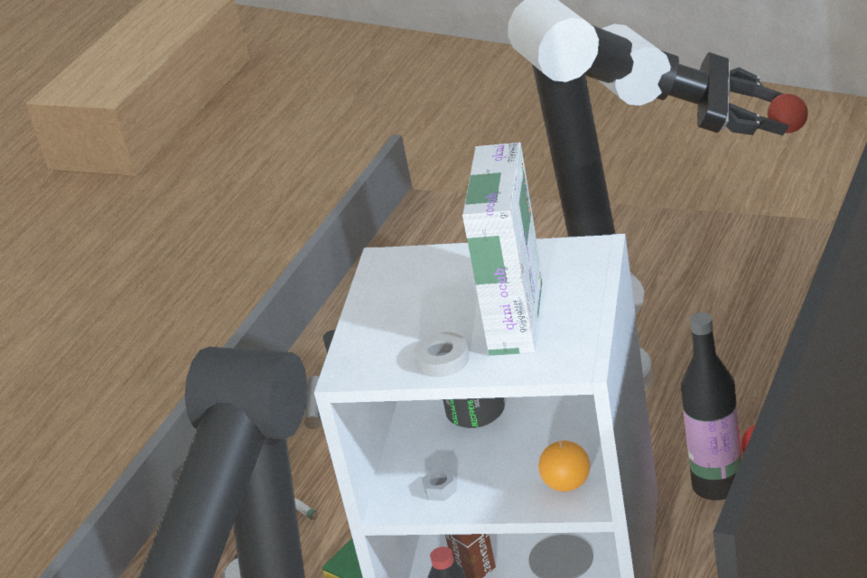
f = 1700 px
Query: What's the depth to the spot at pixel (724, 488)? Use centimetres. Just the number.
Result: 246
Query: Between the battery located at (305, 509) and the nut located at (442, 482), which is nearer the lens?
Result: nut
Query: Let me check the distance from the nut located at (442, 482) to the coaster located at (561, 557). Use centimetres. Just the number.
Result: 27
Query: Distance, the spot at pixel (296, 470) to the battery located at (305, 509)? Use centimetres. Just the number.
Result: 12
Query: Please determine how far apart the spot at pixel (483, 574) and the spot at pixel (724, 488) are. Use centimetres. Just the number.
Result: 38
